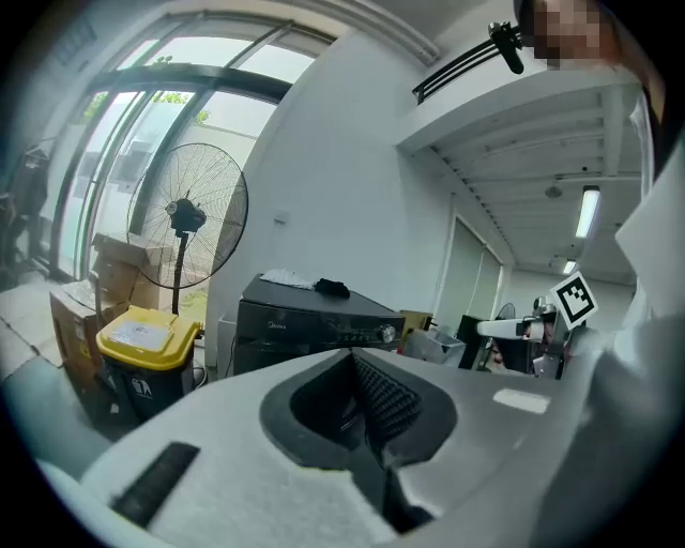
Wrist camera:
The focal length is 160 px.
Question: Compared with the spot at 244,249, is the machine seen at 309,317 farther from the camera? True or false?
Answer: false

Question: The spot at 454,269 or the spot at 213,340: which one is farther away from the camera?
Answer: the spot at 454,269

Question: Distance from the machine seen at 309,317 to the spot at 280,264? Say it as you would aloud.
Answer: eight hundred twenty-two millimetres

